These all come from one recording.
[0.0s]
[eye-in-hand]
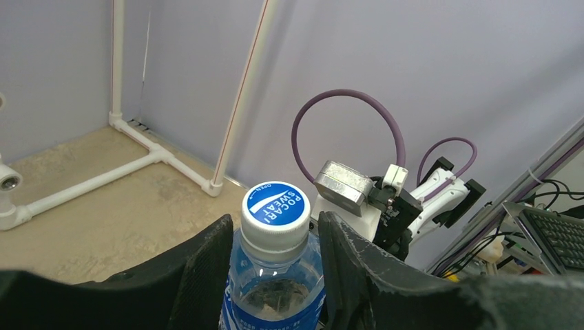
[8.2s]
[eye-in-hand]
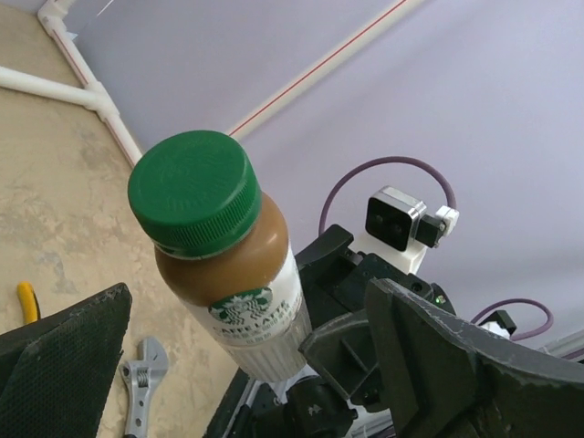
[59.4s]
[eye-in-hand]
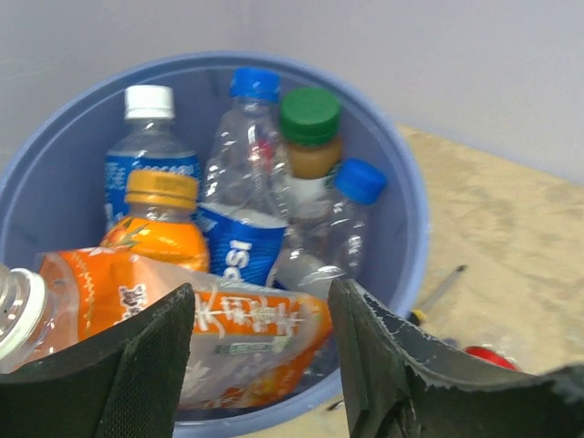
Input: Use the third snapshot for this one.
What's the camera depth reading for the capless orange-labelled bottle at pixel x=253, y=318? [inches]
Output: Roughly 7.4 inches from the viewpoint.
